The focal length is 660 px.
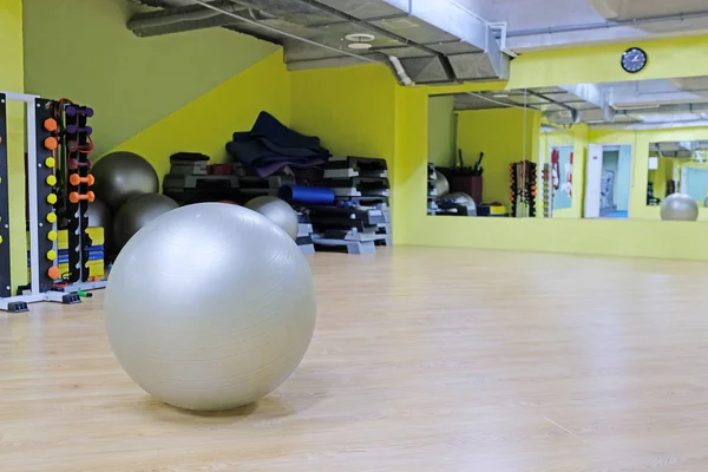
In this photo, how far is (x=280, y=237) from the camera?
7.24 feet

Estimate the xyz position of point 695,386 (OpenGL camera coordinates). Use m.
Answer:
(1.31, -0.58, -2.53)

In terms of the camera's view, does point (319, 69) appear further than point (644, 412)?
Yes

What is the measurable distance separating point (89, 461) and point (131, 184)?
4.58 m

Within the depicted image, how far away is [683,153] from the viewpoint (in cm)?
782

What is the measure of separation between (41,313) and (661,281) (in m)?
4.69

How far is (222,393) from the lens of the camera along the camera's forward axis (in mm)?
2064

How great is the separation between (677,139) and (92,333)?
698cm

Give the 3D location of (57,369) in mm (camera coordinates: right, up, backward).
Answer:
(-1225, -553, -2711)

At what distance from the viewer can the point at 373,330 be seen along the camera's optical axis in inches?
138

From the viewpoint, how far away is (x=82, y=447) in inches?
74.8

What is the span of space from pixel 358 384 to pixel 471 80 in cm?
599

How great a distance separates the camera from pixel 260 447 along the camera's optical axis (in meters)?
1.92

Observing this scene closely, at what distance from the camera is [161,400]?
222cm

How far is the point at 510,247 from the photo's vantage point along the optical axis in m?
8.26

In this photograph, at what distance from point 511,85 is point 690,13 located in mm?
2179

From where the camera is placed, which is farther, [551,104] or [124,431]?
[551,104]

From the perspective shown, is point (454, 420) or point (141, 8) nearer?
point (454, 420)

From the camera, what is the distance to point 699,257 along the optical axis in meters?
7.25

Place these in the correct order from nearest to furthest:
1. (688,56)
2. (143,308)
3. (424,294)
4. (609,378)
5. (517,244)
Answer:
(143,308), (609,378), (424,294), (688,56), (517,244)

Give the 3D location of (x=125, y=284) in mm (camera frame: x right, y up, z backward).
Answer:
(-725, -155, -2086)

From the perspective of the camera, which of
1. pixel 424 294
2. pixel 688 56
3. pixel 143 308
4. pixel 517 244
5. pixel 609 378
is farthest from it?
pixel 517 244

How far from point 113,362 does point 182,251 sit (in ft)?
3.54
